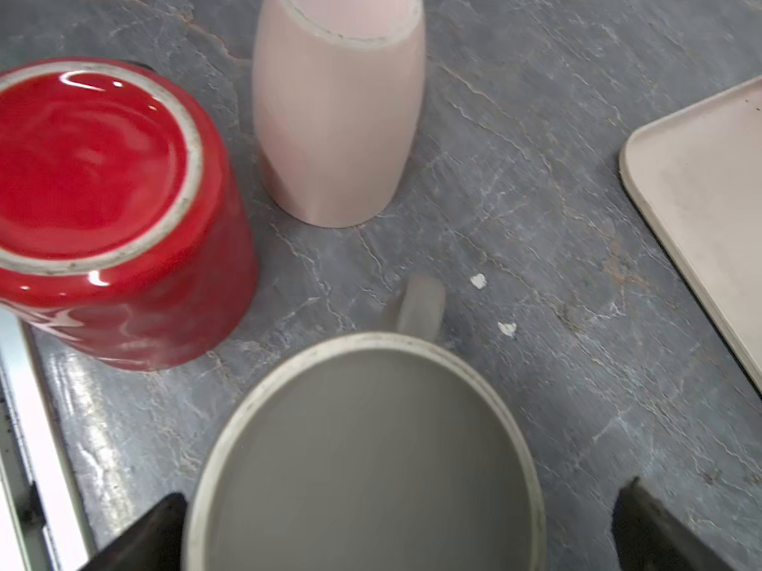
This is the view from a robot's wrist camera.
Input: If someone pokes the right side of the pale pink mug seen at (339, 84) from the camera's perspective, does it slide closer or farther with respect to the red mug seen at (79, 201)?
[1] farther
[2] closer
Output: [2] closer
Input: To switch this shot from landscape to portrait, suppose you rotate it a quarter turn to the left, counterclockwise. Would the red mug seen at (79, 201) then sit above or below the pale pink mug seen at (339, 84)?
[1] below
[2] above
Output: [1] below
